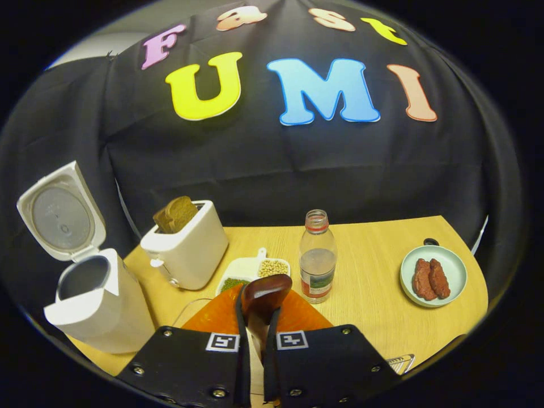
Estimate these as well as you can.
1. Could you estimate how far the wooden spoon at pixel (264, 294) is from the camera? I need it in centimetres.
I'd estimate 8.9 centimetres.
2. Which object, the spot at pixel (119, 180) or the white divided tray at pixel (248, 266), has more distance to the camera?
The spot at pixel (119, 180).
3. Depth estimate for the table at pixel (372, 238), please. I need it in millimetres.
Its depth is about 459 millimetres.
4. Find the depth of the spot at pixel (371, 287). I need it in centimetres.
Looks like 31.1 centimetres.
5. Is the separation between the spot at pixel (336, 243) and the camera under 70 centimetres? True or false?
true
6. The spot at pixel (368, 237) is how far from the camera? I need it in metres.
Its depth is about 0.469 metres.
